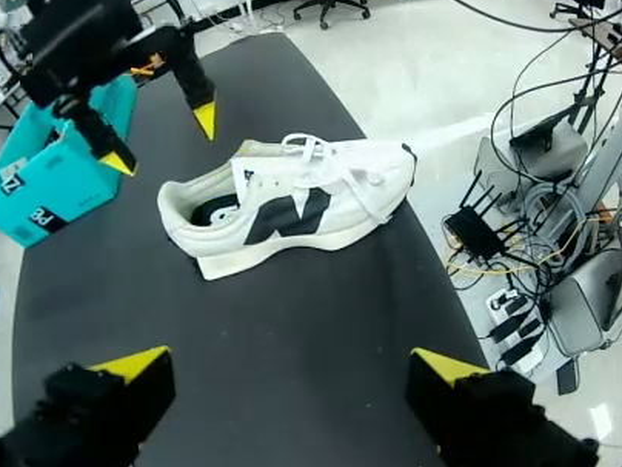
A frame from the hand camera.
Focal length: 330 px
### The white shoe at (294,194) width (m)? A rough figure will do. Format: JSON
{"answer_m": 0.12}

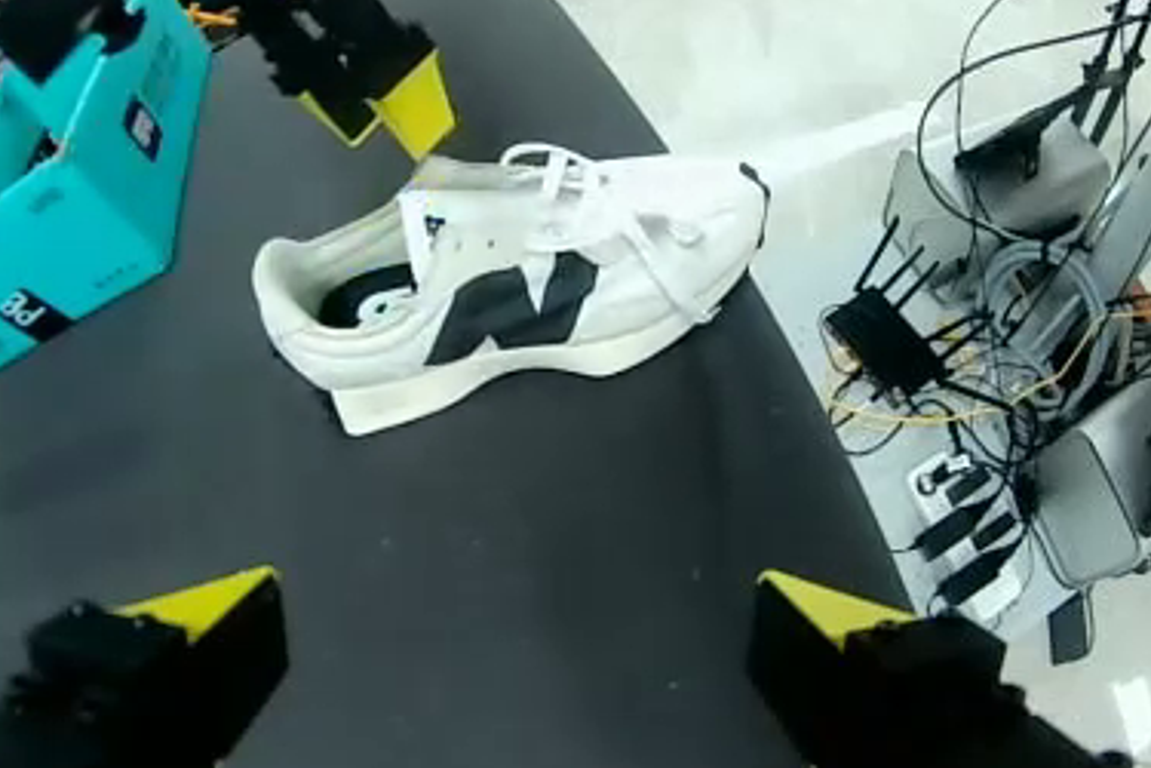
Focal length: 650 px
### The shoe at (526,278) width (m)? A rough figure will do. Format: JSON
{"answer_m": 0.12}

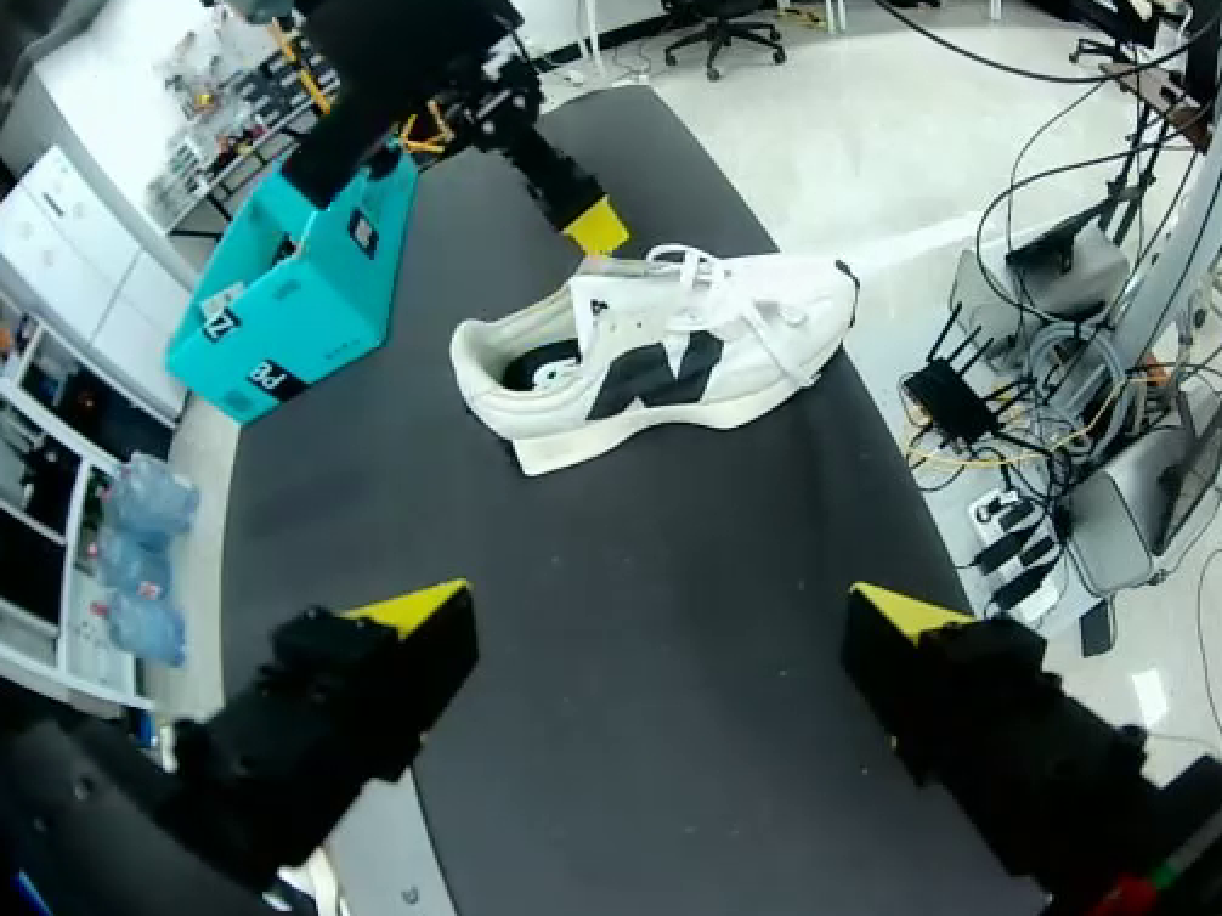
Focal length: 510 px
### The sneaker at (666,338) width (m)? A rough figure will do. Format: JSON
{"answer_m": 0.12}

